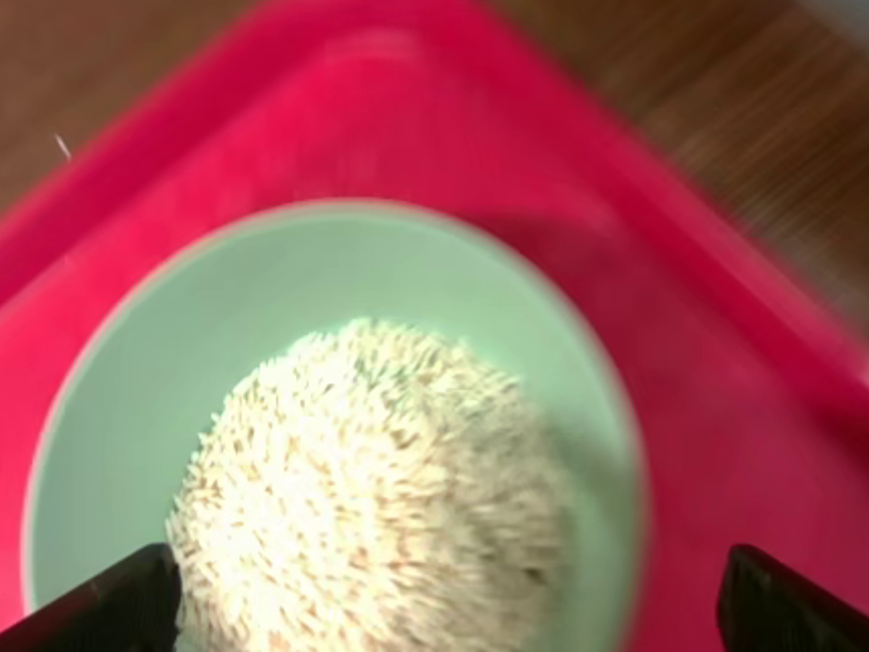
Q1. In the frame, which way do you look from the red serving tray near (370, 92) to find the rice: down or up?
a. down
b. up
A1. a.

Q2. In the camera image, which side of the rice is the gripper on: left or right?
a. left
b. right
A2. b.

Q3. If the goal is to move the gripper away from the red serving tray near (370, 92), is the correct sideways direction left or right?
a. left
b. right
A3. b.

